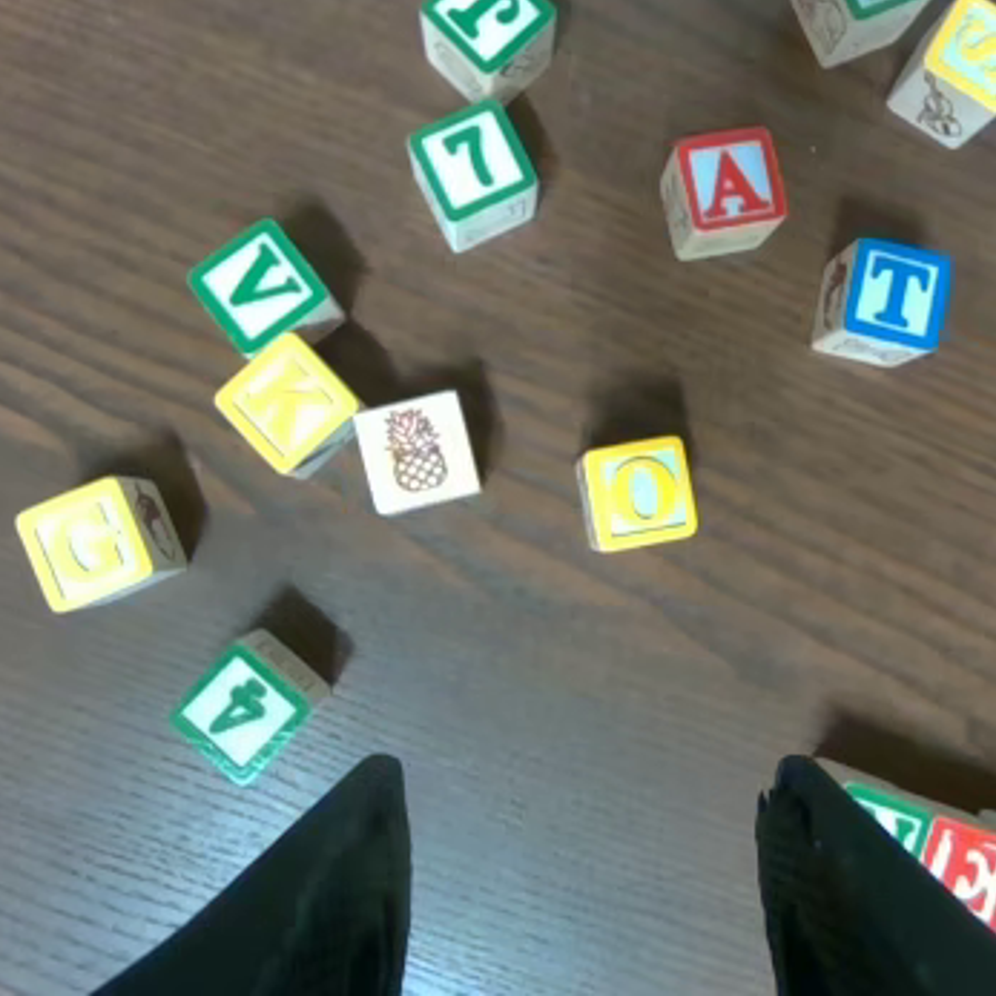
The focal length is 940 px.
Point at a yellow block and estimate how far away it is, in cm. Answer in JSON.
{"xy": [288, 403], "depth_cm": 26.4}
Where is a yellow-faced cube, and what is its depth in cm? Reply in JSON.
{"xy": [632, 477], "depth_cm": 27.2}
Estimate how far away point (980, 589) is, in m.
0.31
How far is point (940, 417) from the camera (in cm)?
31.2
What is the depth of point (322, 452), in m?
0.28
